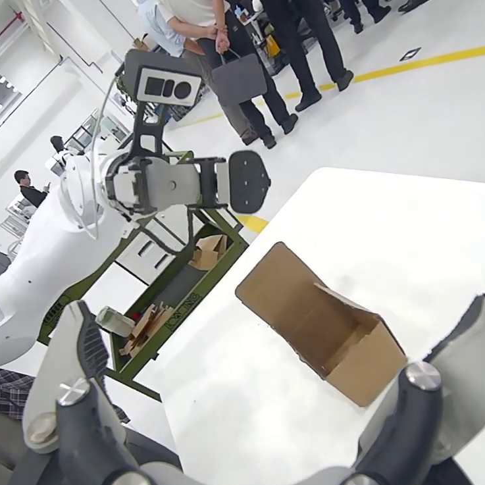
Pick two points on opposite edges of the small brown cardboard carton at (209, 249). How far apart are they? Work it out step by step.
True span: about 14.4 cm
Endpoints: (202, 271), (215, 235)
Span in the image = sqrt((215 - 202)^2 + (271 - 235)^2) = 38 px
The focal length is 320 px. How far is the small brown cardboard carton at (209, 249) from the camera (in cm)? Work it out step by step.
Distance = focal length * true span / span in the image = 320 * 14.4 / 38 = 121.3 cm
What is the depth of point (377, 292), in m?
0.433
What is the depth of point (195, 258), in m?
1.221
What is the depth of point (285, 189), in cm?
204.4
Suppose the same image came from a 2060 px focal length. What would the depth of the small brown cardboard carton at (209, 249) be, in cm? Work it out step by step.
Distance = focal length * true span / span in the image = 2060 * 14.4 / 38 = 780.6 cm
